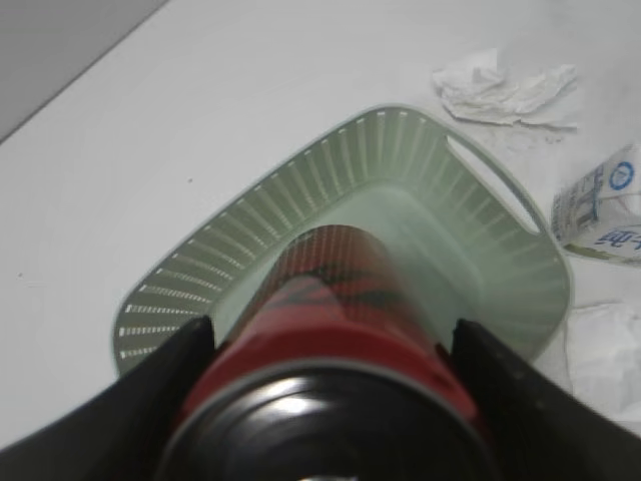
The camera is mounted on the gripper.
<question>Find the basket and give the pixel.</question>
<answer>(x=201, y=272)</answer>
